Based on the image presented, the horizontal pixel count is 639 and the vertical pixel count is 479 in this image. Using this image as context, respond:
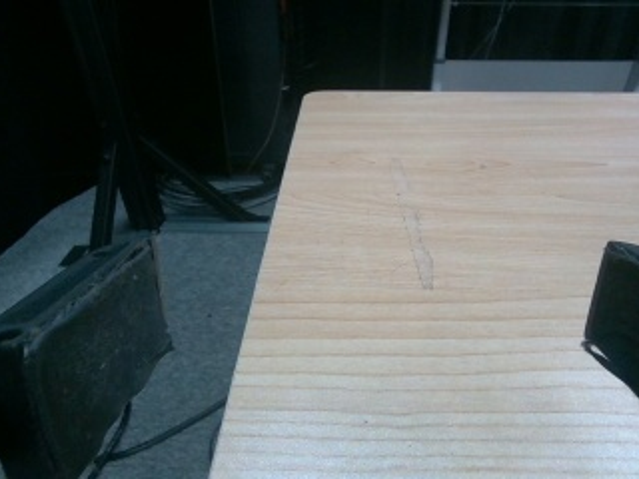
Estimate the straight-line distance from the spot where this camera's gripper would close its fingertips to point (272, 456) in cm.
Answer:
6.7

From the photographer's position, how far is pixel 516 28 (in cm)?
102.5

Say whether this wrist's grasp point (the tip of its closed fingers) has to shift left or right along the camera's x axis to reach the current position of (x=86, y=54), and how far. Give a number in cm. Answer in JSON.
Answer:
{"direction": "left", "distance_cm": 47.3}

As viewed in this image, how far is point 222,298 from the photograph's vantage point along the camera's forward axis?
938 mm

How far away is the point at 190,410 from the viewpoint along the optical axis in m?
0.709

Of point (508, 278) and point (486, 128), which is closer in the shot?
point (508, 278)

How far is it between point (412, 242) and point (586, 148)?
0.180 m

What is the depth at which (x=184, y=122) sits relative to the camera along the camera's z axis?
1.212m

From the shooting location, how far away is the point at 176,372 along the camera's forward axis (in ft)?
2.538

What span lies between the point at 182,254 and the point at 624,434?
1.033 metres

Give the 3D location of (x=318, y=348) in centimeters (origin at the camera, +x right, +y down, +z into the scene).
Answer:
(0.0, 4.1, 16.5)

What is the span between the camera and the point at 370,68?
1.167 meters

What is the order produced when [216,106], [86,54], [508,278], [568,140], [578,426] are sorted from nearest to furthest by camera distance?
[578,426] < [508,278] < [568,140] < [86,54] < [216,106]

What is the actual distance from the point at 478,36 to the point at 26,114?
107.7 centimetres

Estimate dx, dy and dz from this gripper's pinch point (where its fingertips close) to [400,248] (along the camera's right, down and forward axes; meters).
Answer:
(0.026, -0.003, 0.101)

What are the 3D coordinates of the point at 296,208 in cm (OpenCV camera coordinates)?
(-1.3, -1.8, 24.7)

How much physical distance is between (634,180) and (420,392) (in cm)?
22.0

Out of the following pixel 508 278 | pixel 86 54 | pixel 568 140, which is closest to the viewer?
pixel 508 278

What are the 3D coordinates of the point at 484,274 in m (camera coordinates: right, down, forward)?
(0.076, 0.016, 0.197)

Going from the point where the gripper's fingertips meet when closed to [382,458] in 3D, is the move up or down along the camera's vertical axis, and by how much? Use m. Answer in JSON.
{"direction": "down", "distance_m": 0.058}

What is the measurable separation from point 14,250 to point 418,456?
3.965 feet

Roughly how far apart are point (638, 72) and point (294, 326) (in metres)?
1.122

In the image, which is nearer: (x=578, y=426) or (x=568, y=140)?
(x=578, y=426)

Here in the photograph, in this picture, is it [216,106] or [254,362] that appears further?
[216,106]

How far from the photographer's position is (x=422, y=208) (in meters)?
0.243

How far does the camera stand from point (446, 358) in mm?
159

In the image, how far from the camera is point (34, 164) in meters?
1.088
